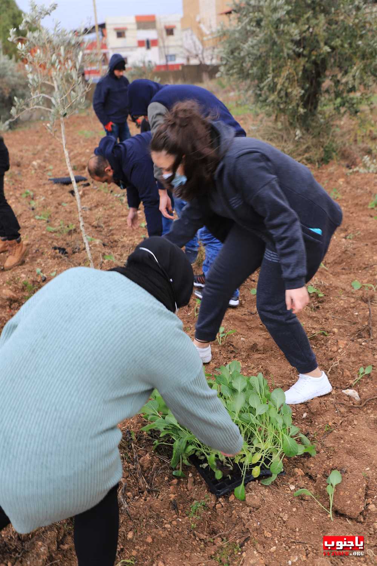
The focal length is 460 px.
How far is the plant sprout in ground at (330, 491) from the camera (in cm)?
193.2
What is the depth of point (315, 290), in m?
3.566
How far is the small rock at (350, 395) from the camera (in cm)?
252.5
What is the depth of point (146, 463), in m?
2.174
